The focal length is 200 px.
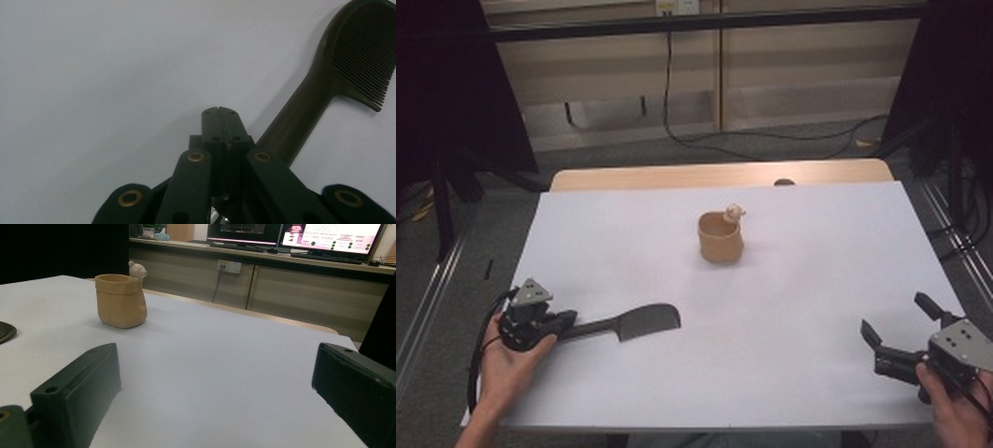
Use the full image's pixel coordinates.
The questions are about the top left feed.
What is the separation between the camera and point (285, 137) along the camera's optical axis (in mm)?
94

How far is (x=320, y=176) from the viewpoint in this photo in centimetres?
11.0

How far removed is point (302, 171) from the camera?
0.341 feet

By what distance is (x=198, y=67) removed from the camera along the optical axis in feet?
0.458

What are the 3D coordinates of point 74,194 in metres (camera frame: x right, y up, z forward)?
(-0.064, -0.043, 0.104)

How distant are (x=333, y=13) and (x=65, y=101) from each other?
21.2cm

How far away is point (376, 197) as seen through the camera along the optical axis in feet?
0.347

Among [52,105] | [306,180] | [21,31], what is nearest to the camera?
[306,180]

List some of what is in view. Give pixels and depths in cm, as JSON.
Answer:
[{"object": "handle", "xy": [299, 115], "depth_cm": 11.9}]

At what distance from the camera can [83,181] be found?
10.7cm

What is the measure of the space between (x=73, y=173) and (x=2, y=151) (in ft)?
0.145

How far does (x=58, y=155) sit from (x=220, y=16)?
0.483ft

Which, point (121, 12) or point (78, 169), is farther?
point (121, 12)

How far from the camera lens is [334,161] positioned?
0.113m

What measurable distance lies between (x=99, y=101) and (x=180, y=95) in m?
0.051

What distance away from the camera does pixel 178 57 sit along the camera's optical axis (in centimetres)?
14.3

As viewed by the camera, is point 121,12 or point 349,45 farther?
point 121,12

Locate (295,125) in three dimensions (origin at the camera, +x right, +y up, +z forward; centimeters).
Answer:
(5.3, -0.7, 11.0)
